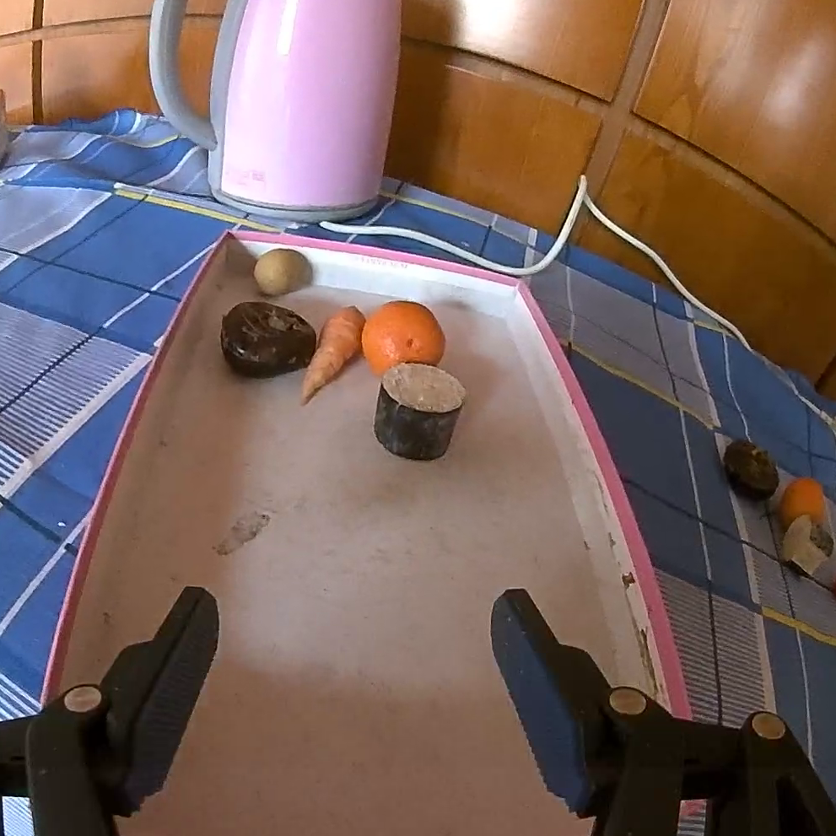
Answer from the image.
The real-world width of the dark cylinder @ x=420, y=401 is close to three centimetres.
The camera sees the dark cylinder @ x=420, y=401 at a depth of twenty centimetres.
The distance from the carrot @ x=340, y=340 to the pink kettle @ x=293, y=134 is nineteen centimetres.
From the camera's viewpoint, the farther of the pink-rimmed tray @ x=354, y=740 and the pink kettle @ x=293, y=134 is the pink kettle.
